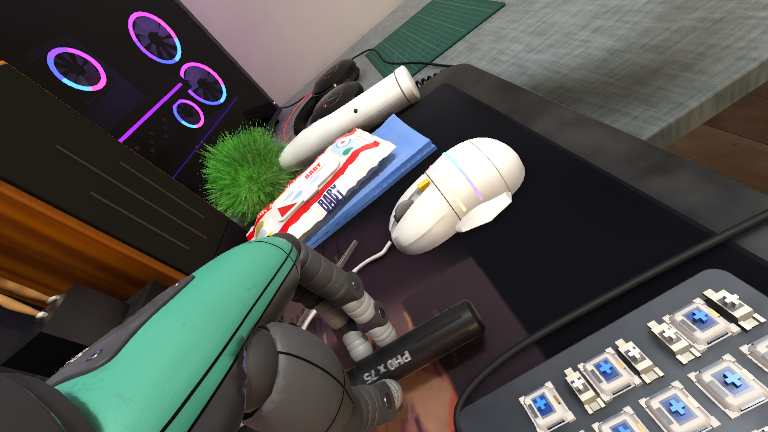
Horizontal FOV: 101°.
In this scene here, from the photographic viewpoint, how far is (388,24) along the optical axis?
84.0 cm

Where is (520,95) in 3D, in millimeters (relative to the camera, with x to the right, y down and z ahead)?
(130, -115, 302)

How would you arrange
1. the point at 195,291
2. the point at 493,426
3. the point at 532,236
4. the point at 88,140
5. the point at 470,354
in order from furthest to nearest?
the point at 88,140
the point at 532,236
the point at 470,354
the point at 493,426
the point at 195,291

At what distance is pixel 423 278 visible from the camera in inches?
9.12

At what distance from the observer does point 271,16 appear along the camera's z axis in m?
0.882

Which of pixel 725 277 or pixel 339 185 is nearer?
pixel 725 277

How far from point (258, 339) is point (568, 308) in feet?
0.506

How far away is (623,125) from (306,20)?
91.7 centimetres

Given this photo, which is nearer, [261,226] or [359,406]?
[359,406]

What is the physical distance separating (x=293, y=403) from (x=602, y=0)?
49.9 centimetres

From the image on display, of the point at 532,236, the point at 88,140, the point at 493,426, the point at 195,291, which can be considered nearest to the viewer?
the point at 195,291

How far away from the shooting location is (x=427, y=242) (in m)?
0.241

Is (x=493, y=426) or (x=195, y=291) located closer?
(x=195, y=291)

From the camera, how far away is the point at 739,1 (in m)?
0.261

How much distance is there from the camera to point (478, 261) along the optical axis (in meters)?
0.214

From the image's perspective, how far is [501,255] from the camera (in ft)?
0.681

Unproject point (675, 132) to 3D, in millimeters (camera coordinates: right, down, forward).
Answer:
(220, -63, 239)

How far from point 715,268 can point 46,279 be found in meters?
0.507

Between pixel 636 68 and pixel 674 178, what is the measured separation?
15.9 cm

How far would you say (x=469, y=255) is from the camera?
0.221m

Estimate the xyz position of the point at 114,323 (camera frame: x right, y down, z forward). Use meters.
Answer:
(-0.238, 0.095, 0.279)

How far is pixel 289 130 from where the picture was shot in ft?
2.498

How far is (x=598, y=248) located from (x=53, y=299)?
1.352ft
